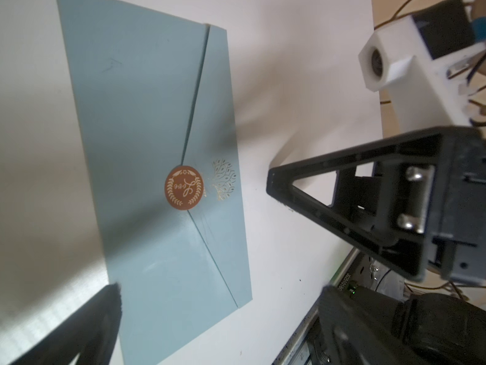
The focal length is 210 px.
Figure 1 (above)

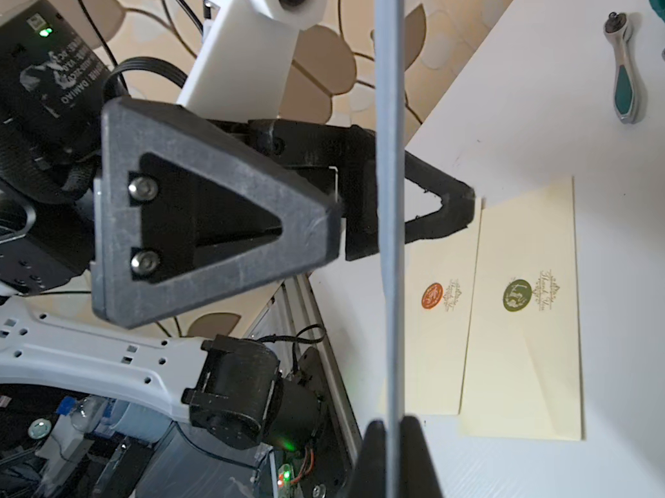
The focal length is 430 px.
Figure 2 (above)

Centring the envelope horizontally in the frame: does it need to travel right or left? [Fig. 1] right
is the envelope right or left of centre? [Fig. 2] right
